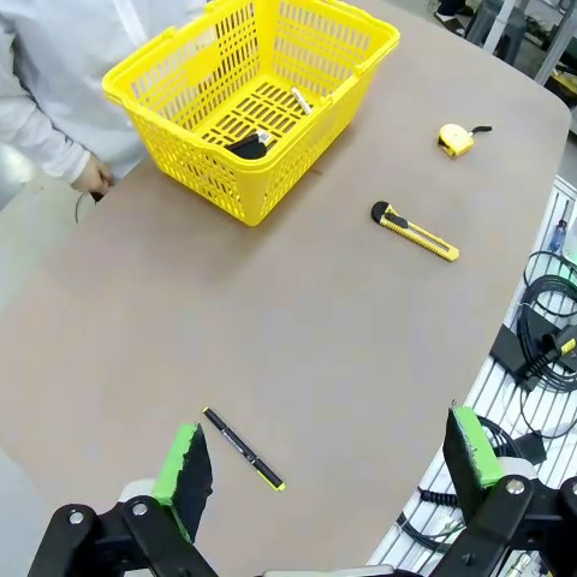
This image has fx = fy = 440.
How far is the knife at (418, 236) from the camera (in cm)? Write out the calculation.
Actual size ~ 14.4 cm
Edges: (372, 206), (453, 260)
Size in pixels = sqrt((453 - 372)**2 + (260 - 206)**2) = 97 px
Distance = focal length * actual size / size in pixels = 440 * 14.4 / 97 = 65.3 cm
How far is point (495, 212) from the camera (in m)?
0.658
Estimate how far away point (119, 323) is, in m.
0.546
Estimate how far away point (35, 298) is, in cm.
54.9
